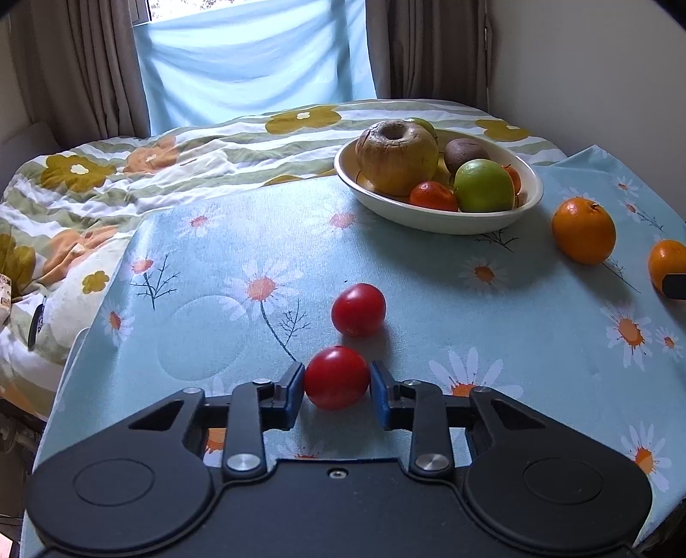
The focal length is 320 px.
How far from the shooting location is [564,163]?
38.1 centimetres

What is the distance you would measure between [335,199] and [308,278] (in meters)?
0.108

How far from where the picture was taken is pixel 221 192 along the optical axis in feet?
2.374

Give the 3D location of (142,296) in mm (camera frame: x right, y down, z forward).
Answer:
(-161, -1, 229)

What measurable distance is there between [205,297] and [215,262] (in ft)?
0.127

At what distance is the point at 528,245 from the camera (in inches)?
9.22

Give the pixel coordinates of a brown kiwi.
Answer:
(464,153)

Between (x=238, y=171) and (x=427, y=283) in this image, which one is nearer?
(x=427, y=283)

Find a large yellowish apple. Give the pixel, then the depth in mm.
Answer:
(396,156), 237 mm

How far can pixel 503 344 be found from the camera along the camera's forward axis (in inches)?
6.92

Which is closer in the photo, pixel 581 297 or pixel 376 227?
pixel 581 297

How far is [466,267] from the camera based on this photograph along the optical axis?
0.222 m

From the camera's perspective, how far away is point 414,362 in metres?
0.176

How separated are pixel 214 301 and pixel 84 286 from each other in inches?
20.33

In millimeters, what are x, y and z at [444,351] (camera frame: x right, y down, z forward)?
(62, 31, 178)

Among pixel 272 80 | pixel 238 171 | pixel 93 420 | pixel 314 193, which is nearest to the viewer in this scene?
pixel 93 420

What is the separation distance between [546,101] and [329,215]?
1.201 metres

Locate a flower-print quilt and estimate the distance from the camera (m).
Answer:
(142, 171), 0.909 m

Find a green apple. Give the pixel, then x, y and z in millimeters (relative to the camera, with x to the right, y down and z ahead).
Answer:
(484, 185), at (112, -86, 215)

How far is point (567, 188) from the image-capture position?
301mm

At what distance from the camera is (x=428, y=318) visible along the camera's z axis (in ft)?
0.640

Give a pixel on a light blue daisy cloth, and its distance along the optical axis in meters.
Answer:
(240,257), 0.250 meters
